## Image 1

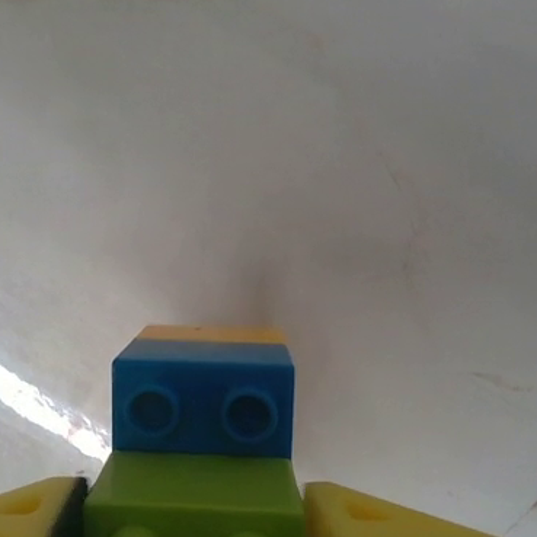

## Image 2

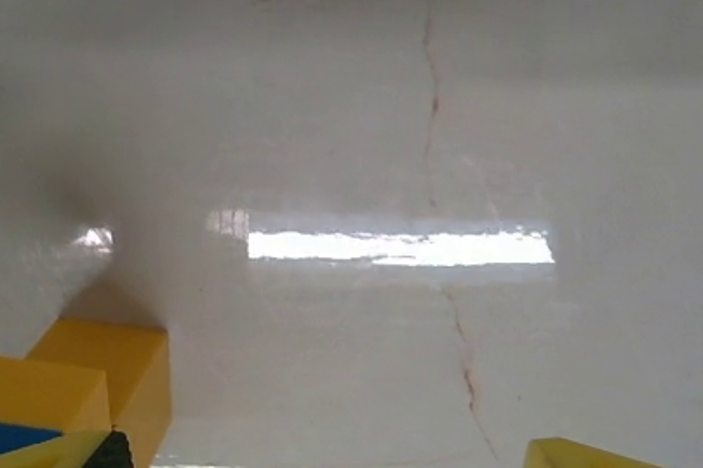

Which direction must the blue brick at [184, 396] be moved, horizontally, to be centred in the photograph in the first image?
right
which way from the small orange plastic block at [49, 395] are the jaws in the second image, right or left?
right
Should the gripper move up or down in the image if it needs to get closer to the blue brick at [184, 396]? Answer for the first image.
up
